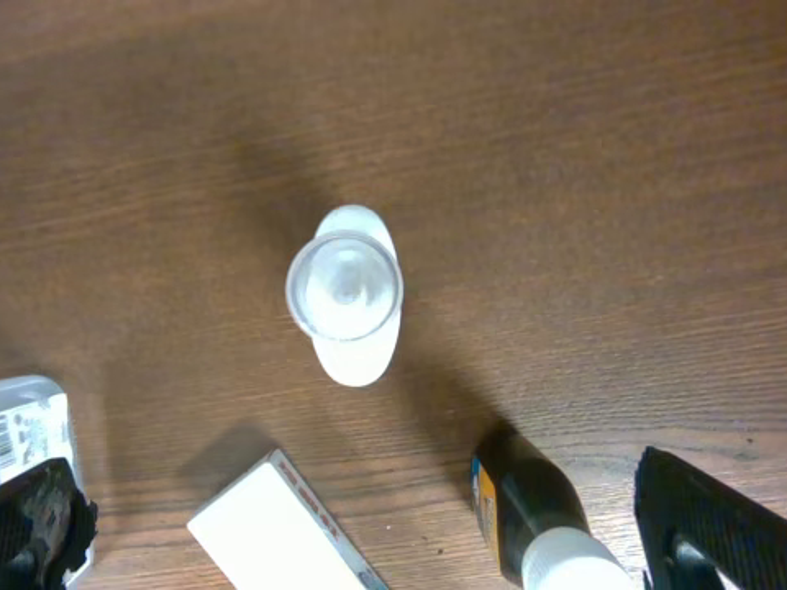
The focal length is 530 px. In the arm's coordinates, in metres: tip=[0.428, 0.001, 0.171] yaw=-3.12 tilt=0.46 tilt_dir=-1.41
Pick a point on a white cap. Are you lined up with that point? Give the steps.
White cap: at (566, 564)
Going straight down, the gripper lands at: (361, 371)
Gap right in the image: about 0.065 m
Gap up in the image: about -0.044 m
Image right, in the arm's axes = (cos(yaw), sin(yaw)) = (cos(-3.12), sin(-3.12)) = (-1.000, -0.022)
Image up, in the arm's axes = (-sin(yaw), cos(yaw)) = (0.022, -1.000)
Move = gap right * image right + gap up * image up = 0.065 * (-1.000, -0.022) + (-0.044) * (0.022, -1.000) = (-0.066, 0.043) m
Target = tip + move = (0.428, 0.001) + (-0.066, 0.043) = (0.362, 0.044) m
Distance to move = sqrt((-0.066)^2 + 0.043^2) = 0.079 m
Lined up (within 0.02 m)? 0.079 >= 0.02, so no
